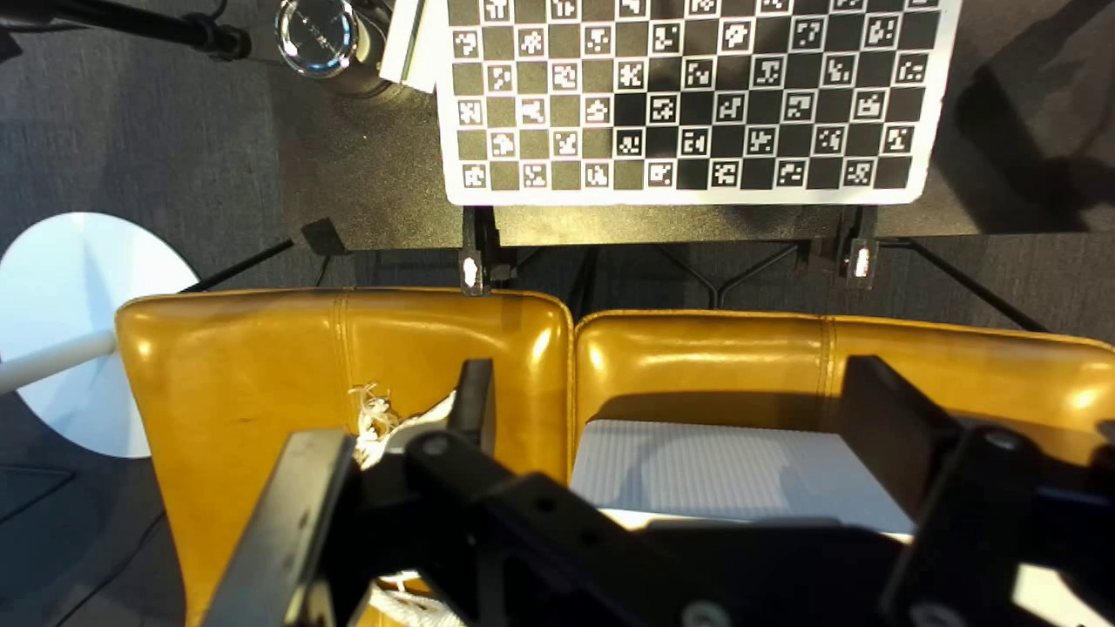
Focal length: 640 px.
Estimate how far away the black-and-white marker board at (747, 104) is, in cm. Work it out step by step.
Actual span ≈ 29.5 cm
Edge pixels: (436, 104), (942, 104)
Span in the image = 942 - 436 = 506 px
Depth = focal length * actual span / span in the image = 640 * 29.5 / 506 = 37.3 cm
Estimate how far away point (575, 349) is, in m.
0.568
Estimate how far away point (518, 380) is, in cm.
57.9
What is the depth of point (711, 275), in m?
1.221
